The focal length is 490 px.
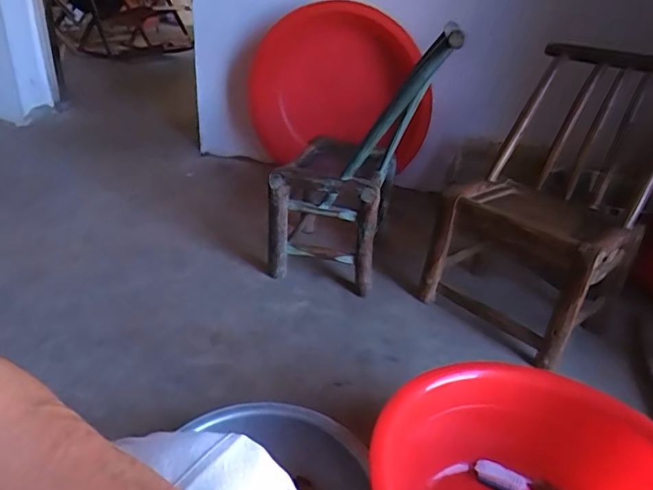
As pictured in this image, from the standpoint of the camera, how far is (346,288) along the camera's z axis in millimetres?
1328

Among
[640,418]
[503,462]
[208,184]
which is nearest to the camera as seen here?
[640,418]

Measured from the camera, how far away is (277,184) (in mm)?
1146

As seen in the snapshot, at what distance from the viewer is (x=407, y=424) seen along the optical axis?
77.3cm

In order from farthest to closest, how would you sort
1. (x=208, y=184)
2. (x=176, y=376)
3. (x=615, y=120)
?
(x=208, y=184), (x=615, y=120), (x=176, y=376)

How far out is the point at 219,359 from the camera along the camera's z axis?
103.0 cm

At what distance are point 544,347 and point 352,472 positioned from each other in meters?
0.57

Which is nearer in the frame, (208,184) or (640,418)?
(640,418)

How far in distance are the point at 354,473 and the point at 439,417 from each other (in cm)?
16.8

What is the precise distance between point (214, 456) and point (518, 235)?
3.176 feet

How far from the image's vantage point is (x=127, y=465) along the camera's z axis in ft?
0.83

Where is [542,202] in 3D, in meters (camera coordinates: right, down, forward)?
(0.517, -0.101, 1.181)

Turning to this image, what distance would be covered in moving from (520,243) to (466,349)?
0.899ft

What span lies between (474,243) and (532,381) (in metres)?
0.58

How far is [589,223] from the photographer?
112.5 centimetres

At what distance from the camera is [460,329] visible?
1.21 meters

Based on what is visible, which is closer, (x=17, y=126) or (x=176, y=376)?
(x=176, y=376)

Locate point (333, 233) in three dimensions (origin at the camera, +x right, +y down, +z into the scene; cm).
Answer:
(2.2, -3.5, 151.8)

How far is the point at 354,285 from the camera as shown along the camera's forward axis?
1333mm

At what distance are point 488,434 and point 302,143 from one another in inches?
45.53

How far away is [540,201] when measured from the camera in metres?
1.19

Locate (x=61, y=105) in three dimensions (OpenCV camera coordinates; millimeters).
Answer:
(-1123, -591, 2093)

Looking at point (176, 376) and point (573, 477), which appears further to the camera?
point (176, 376)
